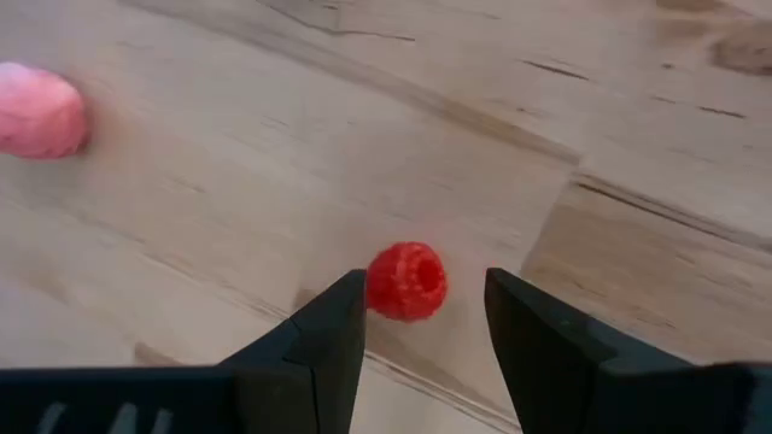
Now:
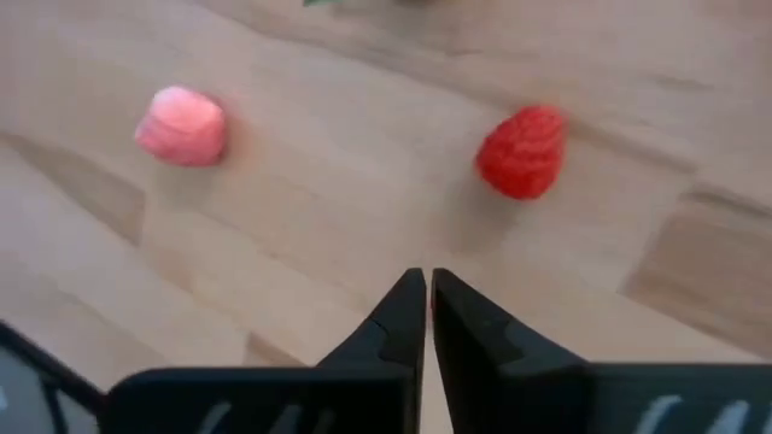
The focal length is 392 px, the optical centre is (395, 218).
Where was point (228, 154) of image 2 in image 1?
[94, 145]
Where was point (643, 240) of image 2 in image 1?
[532, 231]
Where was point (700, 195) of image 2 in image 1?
[582, 185]
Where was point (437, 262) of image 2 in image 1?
[331, 259]
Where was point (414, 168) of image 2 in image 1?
[301, 159]
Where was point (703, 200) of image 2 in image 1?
[585, 190]
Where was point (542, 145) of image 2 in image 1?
moved
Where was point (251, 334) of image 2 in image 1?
[139, 345]
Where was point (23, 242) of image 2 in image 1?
out of view
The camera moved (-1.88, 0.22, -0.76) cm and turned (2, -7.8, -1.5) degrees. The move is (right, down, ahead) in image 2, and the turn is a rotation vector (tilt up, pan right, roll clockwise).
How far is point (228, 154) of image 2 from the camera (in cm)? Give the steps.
In image 1: (94, 145)
Lens distortion: small
With the camera's turn undone = (94, 145) rotated by (-2, 7.8, 1.5) degrees = (174, 158)
Shift in x = 174 - 228 = -54 px
Pixels from centre = 174 - 395 = -221 px
Depth = (focal length × move right - pixels from centre × move ahead) / shift = (392 × (-1.88) - (-221) × (-0.76)) / (-54) = (-736.96 - 167.96) / (-54) = -904.92 / (-54) = 16.8 cm
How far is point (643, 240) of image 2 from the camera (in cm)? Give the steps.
In image 1: (532, 231)
Lens distortion: small
With the camera's turn undone = (532, 231) rotated by (-2, 7.8, 1.5) degrees = (595, 250)
Shift in x = 595 - 643 = -48 px
Pixels from centre = 595 - 395 = 200 px
Depth = (focal length × move right - pixels from centre × move ahead) / shift = (392 × (-1.88) - 200 × (-0.76)) / (-48) = (-736.96 - (-152)) / (-48) = -584.96 / (-48) = 12.2 cm
